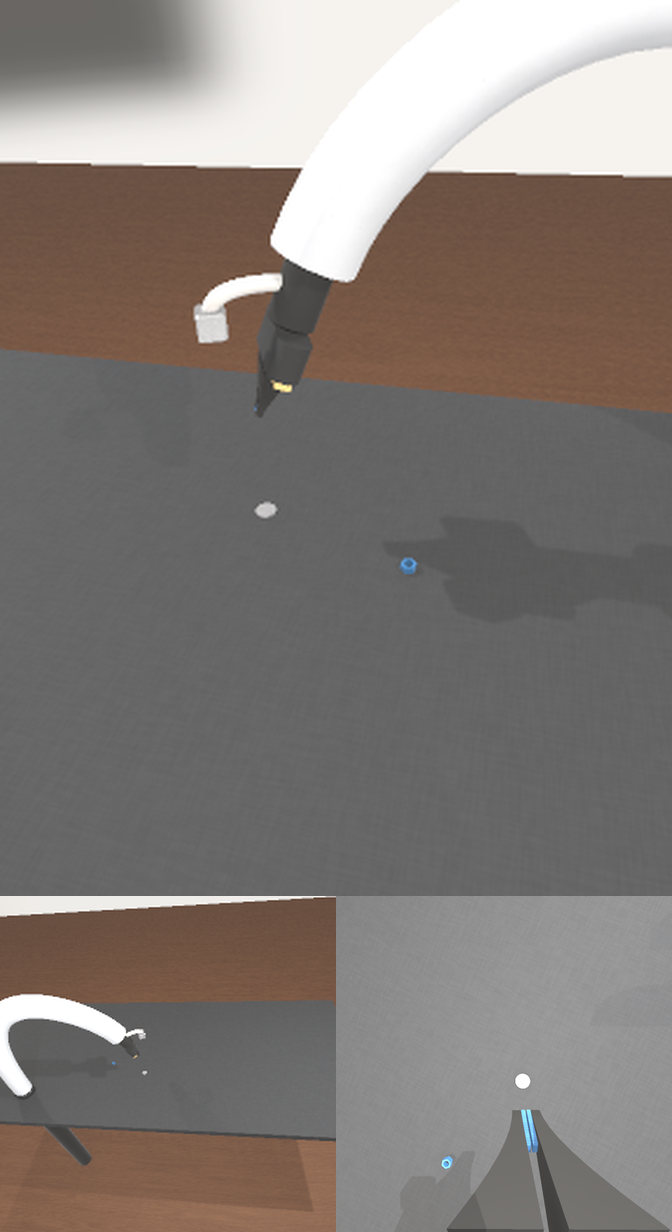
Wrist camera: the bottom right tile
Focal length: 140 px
Question: Moving forward 20 cm along where it's aimed, does the hand stay short of the coin @ (523,1081)? Answer in JSON.
Answer: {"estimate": false}

Question: hand lined up w/ the coin @ (523,1081) to within 3.4 cm? Answer in JSON.
Answer: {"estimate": false}

